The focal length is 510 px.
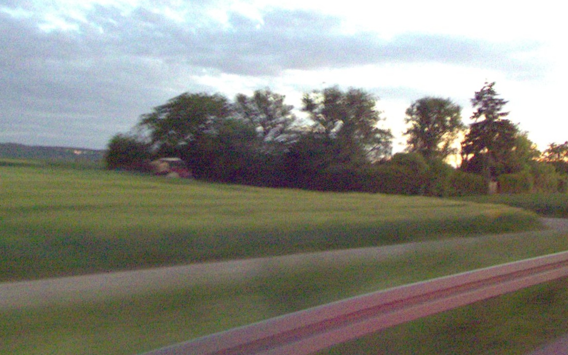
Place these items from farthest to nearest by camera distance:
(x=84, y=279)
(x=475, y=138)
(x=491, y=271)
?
(x=475, y=138), (x=84, y=279), (x=491, y=271)

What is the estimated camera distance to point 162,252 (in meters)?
12.8

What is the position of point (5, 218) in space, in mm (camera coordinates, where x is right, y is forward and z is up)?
(-8242, 14879, -1161)

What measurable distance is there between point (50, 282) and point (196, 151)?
44.0 meters

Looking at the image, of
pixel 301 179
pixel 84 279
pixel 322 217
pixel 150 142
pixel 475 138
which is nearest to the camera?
pixel 84 279

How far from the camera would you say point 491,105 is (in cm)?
7272

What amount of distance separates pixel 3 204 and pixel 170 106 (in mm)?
41129

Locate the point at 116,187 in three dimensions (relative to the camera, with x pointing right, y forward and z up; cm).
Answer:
(-967, 2920, -56)

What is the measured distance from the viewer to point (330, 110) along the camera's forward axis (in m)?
50.1

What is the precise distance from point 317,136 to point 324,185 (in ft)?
17.8

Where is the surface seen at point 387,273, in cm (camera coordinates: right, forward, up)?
(221, 1087, -197)

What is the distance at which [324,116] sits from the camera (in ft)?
167

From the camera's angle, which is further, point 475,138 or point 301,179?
point 475,138

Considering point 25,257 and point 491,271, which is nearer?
point 491,271

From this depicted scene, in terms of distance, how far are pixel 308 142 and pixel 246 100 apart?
9760 millimetres

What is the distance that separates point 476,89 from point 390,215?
2251 inches

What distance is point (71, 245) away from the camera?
12.6m

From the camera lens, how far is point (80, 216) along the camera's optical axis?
15376 millimetres

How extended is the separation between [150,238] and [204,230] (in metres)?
2.12

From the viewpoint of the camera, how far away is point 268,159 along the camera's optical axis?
172 feet

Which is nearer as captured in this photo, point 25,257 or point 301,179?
point 25,257

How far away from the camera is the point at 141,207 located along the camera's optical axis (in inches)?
729

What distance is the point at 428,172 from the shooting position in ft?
186
